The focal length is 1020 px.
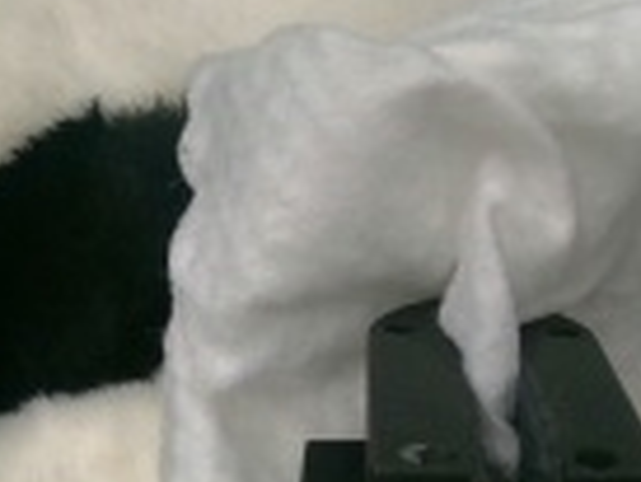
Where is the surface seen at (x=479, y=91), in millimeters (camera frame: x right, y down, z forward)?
(14, -13, 91)

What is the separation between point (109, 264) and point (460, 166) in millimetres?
54

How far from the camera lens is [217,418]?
95mm

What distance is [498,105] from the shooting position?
92mm

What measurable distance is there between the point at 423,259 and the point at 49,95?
0.197 ft

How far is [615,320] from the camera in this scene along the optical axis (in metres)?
0.12

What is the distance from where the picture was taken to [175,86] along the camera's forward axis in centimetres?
13.1

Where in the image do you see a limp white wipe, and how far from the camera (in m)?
[456, 142], 0.093 m

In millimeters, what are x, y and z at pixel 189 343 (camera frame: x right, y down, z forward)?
(-12, 10, 97)

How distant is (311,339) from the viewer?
0.320ft

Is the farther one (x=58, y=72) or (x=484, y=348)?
(x=58, y=72)

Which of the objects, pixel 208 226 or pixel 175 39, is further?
pixel 175 39

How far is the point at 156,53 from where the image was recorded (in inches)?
5.21

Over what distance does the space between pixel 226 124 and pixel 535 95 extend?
2.9 cm

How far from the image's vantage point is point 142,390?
0.427ft

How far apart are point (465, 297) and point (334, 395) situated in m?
0.02

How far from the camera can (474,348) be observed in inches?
3.67
